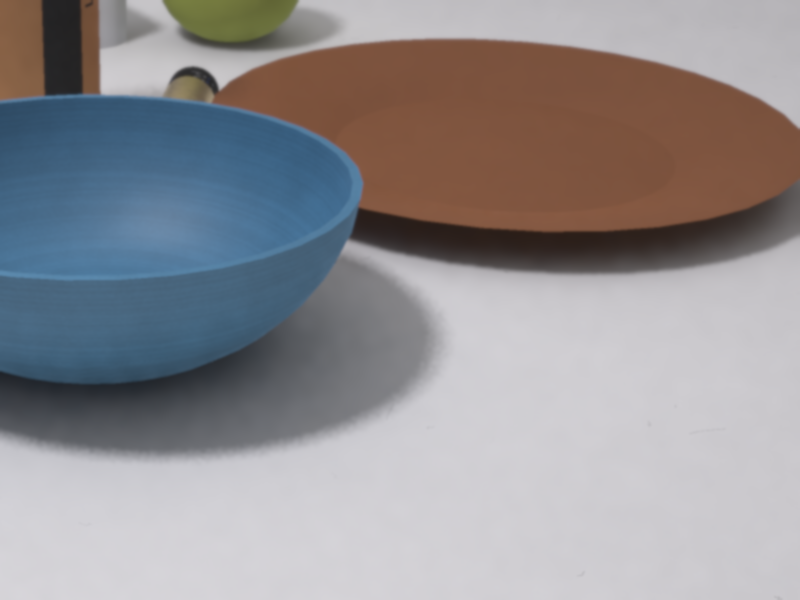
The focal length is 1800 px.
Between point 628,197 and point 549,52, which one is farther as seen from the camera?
point 549,52

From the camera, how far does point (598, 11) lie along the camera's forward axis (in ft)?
3.050

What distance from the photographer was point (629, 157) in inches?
27.87

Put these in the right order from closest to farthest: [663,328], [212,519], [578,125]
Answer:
[212,519], [663,328], [578,125]

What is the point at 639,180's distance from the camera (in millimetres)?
684

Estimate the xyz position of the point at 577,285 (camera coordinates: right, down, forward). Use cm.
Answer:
(5.9, -0.5, 59.8)

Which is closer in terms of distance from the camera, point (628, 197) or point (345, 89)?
point (628, 197)

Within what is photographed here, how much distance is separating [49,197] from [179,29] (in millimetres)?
287

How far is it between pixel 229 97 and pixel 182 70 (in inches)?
1.15

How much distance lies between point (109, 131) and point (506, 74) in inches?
9.40

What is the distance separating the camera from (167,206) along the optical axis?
23.31 inches

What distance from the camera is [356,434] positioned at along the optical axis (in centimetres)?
49.5

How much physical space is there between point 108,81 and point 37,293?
1.101 ft

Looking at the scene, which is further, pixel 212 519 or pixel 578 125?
pixel 578 125

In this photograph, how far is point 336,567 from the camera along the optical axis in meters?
0.433

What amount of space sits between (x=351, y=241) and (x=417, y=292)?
4.7 centimetres

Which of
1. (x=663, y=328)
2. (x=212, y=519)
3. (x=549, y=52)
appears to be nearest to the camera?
(x=212, y=519)

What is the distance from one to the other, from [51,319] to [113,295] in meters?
0.018

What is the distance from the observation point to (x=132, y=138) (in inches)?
23.47

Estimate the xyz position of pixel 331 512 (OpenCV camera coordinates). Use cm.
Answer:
(-1.7, 5.4, 45.6)

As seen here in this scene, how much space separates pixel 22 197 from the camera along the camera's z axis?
1.919 ft

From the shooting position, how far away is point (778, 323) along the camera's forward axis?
57.8cm

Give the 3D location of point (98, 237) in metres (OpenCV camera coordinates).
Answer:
(-0.098, -0.020, 0.587)
